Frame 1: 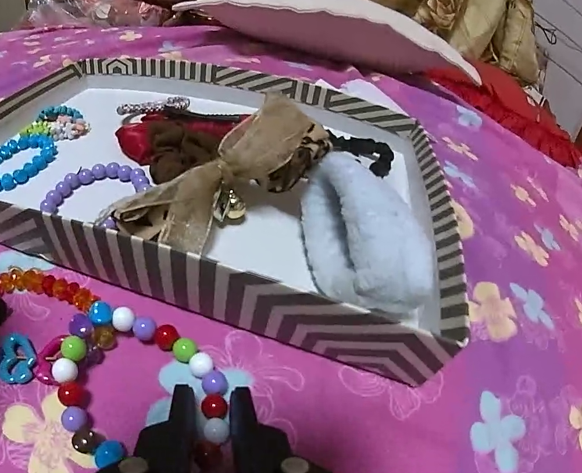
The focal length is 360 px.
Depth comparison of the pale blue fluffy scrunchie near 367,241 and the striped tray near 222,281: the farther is the pale blue fluffy scrunchie.
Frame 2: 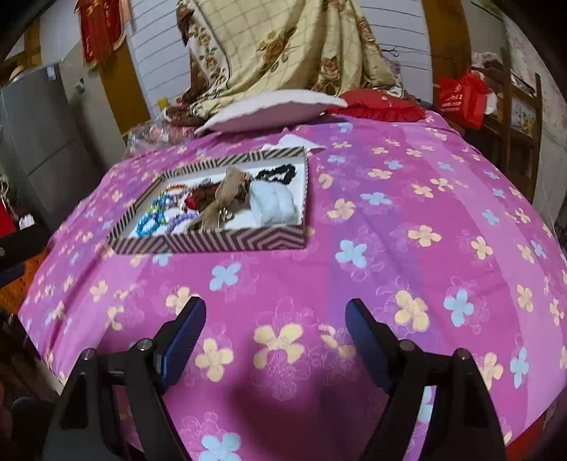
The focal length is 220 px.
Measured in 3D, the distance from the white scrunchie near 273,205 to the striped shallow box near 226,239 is 66 millimeters.
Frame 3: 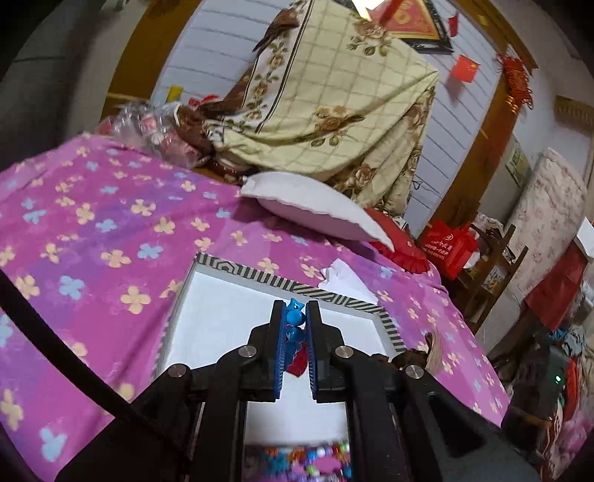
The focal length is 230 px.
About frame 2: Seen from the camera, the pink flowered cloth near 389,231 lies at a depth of 237 millimeters.
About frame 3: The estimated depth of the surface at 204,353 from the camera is 210 millimeters.
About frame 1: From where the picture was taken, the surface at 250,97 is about 303 millimeters away.
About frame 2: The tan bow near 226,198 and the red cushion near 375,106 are 599 millimeters apart.
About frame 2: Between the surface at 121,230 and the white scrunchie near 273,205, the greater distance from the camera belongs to the surface at 121,230.
